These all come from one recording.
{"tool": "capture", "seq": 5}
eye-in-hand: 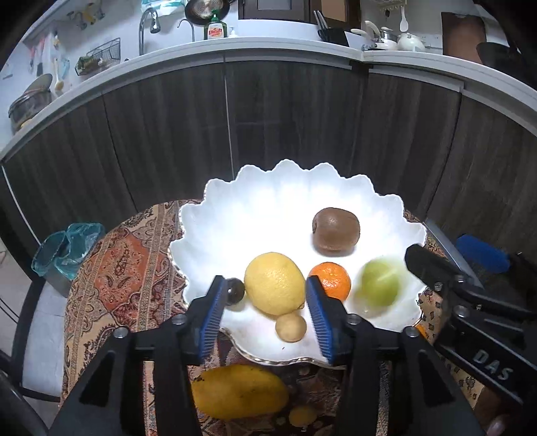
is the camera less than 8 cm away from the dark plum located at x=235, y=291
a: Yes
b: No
b: No
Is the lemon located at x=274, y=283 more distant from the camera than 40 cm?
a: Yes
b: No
b: No
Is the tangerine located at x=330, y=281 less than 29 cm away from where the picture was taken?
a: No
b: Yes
b: Yes
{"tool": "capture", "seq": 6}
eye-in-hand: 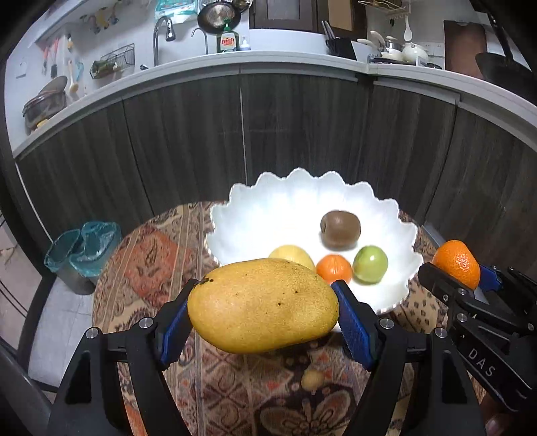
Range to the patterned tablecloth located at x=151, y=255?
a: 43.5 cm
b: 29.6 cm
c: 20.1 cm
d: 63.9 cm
b: 29.6 cm
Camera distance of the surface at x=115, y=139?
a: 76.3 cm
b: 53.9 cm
b: 53.9 cm
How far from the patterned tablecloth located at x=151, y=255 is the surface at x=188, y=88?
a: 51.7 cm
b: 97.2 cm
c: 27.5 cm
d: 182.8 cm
a: 51.7 cm
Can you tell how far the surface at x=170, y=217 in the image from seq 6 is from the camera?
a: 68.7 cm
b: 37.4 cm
b: 37.4 cm
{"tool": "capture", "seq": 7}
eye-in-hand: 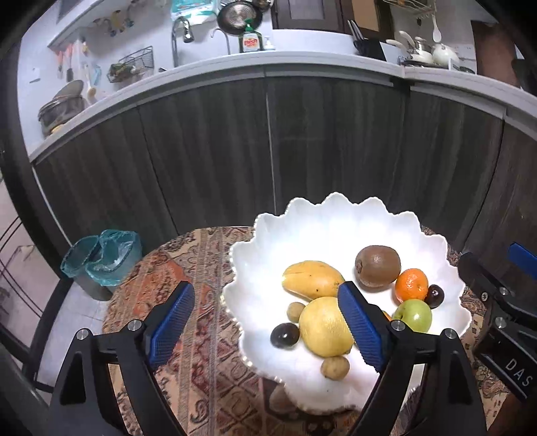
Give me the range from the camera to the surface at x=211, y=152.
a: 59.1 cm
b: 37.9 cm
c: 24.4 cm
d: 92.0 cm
a: 59.1 cm
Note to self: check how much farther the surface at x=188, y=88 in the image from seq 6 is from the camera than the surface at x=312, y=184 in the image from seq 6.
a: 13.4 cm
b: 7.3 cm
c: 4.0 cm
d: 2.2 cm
a: 13.4 cm
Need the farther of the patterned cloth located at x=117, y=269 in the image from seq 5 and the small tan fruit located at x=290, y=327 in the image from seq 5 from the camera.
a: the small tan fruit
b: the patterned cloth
b: the patterned cloth
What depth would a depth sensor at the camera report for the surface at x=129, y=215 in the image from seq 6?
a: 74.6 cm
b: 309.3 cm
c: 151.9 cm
a: 74.6 cm
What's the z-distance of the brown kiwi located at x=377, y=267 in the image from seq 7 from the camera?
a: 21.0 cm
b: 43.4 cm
a: 21.0 cm
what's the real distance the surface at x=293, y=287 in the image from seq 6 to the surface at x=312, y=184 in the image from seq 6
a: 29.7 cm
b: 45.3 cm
a: 29.7 cm
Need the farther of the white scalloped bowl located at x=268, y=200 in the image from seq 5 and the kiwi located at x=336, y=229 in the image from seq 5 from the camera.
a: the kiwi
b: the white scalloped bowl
b: the white scalloped bowl
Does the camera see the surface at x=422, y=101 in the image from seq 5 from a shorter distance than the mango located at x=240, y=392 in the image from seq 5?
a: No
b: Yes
a: No
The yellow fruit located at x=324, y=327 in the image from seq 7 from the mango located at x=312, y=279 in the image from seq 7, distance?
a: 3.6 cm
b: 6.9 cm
b: 6.9 cm
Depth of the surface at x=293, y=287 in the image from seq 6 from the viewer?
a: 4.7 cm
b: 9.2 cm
b: 9.2 cm
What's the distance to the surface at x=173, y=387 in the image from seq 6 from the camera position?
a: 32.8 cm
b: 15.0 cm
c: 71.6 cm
b: 15.0 cm
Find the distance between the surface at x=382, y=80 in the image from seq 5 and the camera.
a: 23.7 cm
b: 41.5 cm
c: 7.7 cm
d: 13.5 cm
b: 41.5 cm
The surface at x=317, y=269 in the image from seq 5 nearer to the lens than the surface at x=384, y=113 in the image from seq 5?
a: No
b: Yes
b: Yes
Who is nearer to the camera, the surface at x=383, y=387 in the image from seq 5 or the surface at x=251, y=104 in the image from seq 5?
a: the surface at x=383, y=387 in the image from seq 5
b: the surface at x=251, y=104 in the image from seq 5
a: the surface at x=383, y=387 in the image from seq 5
